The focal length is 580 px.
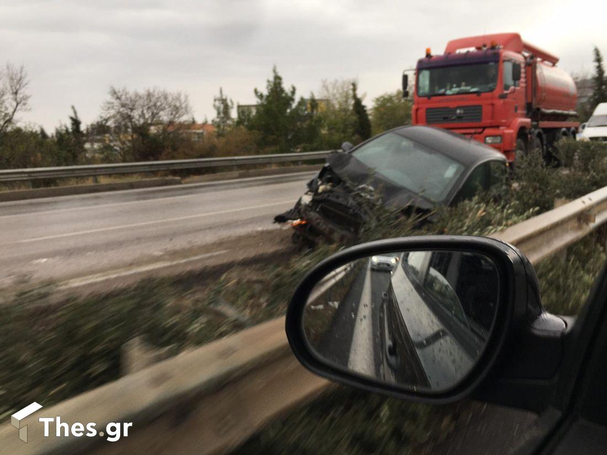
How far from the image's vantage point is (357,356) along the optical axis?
162 cm

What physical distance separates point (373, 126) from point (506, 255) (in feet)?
148

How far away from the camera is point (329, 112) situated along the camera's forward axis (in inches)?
1967

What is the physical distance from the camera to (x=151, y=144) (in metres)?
23.1

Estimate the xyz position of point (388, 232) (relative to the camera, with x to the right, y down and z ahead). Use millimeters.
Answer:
(659, 39, 4477)

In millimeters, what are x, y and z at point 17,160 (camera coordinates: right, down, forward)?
(-9584, -2255, 19281)

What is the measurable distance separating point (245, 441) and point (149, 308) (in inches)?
51.8

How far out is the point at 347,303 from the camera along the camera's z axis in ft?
5.92

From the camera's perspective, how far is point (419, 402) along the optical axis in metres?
1.44

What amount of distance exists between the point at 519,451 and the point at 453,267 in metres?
0.46

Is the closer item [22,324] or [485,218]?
[22,324]

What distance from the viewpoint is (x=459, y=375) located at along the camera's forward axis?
138 centimetres

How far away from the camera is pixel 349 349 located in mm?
1671

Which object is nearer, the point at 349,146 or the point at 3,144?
the point at 349,146

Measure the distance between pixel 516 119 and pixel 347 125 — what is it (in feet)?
92.6

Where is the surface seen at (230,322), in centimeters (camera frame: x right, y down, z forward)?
(-36, 46, 279)

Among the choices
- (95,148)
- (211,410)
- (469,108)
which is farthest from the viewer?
(95,148)

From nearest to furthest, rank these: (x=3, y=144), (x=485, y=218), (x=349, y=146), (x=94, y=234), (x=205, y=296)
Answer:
(x=205, y=296) < (x=485, y=218) < (x=349, y=146) < (x=94, y=234) < (x=3, y=144)

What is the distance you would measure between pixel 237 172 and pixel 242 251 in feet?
46.8

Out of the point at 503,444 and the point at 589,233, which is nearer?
the point at 503,444

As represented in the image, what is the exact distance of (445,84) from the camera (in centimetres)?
1574

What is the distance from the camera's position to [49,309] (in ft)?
9.77

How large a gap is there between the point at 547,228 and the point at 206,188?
14.3 m
